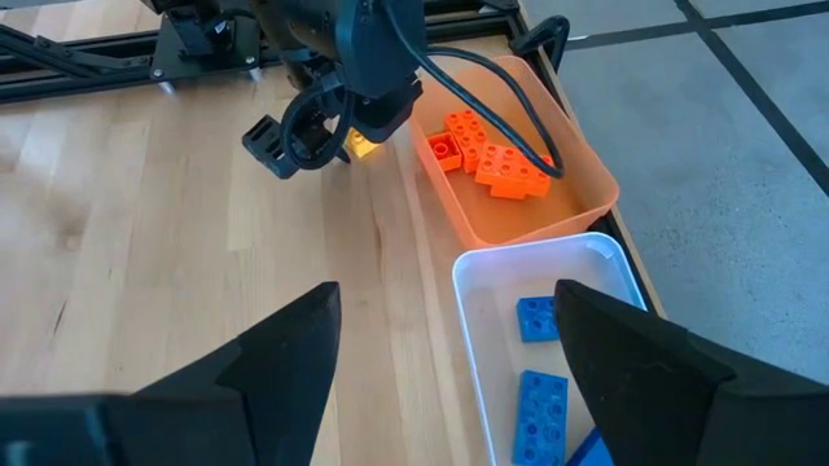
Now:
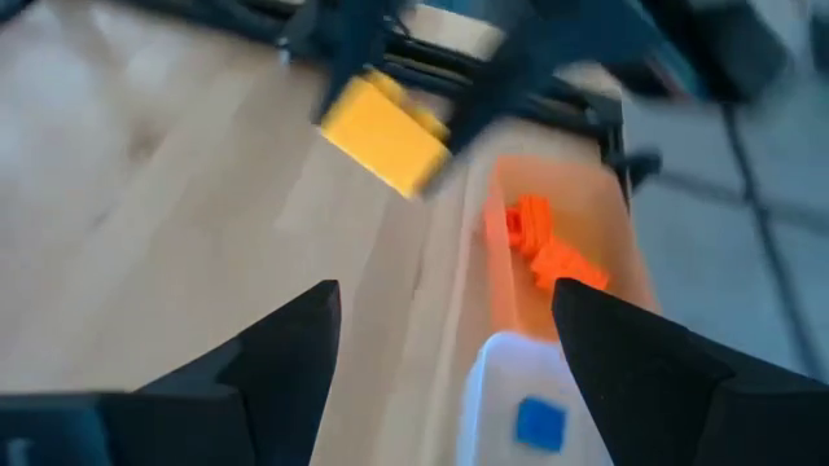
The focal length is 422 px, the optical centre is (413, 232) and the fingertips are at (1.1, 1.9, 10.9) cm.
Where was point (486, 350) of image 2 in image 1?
[457, 273]
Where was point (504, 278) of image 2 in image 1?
[454, 206]
